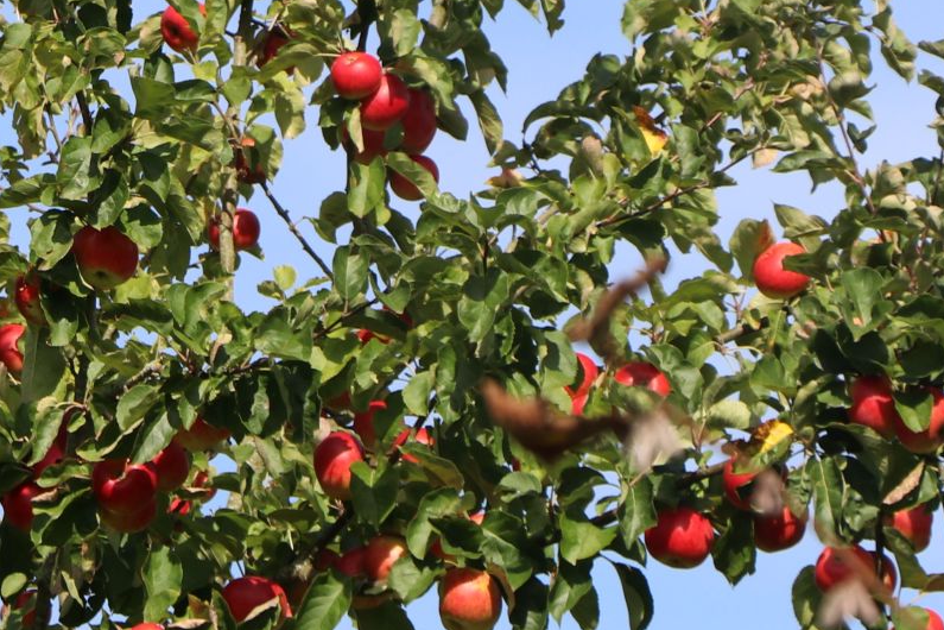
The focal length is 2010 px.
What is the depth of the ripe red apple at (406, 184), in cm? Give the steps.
Edges: (386, 174), (439, 174)
Physical size: about 16.8 cm
Apparent size = 439 - 386 = 53 px
Distance = focal length * physical size / apparent size = 2010 * 16.8 / 53 = 637.1 cm
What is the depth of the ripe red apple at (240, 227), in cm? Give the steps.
Edges: (206, 229), (260, 229)
Physical size: about 18.1 cm
Apparent size = 260 - 206 = 54 px
Distance = focal length * physical size / apparent size = 2010 * 18.1 / 54 = 673.7 cm
